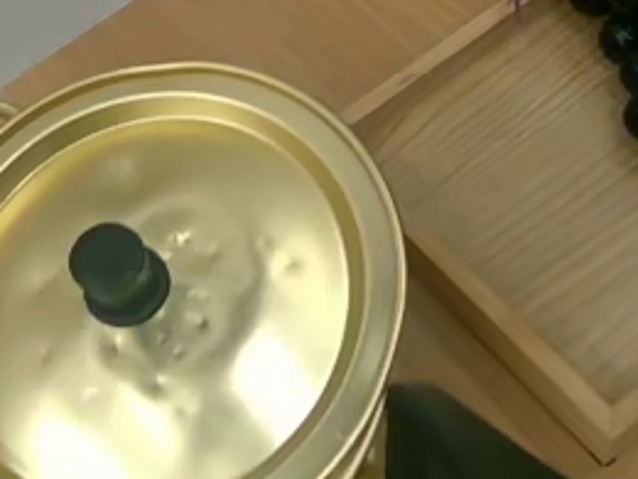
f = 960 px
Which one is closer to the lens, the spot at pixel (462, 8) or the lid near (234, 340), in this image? The lid near (234, 340).
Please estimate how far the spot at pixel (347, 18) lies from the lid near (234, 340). Approx. 20.8 cm.
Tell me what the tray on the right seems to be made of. The tray seems to be made of wood.
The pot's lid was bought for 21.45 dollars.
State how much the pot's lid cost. The pot's lid cost 21.45 dollars.
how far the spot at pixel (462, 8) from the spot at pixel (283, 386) Approx. 22.8 cm.
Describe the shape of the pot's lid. Round, like a disc.
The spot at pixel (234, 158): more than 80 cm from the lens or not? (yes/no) No.
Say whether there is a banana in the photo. No, there isn't.
